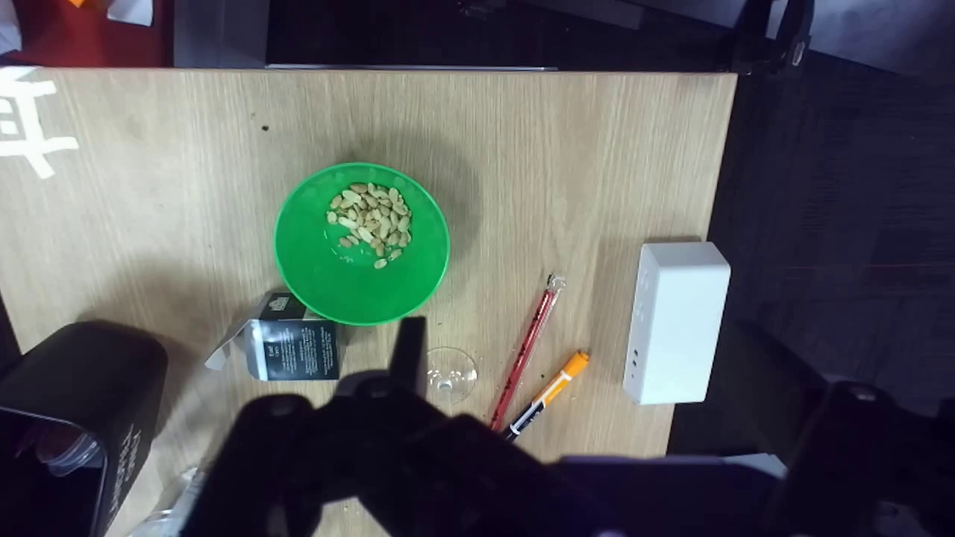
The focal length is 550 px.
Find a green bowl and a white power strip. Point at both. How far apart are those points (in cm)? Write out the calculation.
Green bowl: at (359, 295), depth ≈ 54.6 cm
White power strip: at (684, 267), depth ≈ 55.9 cm
Difference across the image ≈ 33.0 cm
Depth difference = 55.9 - 54.6 = 1.3 cm
Distance = √(difference across the image² + depth difference²) = √(33.0² + 1.3²) = 33.0 cm
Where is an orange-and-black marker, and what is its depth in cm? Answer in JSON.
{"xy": [578, 360], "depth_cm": 64.8}
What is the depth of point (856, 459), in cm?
8.8
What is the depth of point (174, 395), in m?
0.60
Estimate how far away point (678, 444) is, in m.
1.66
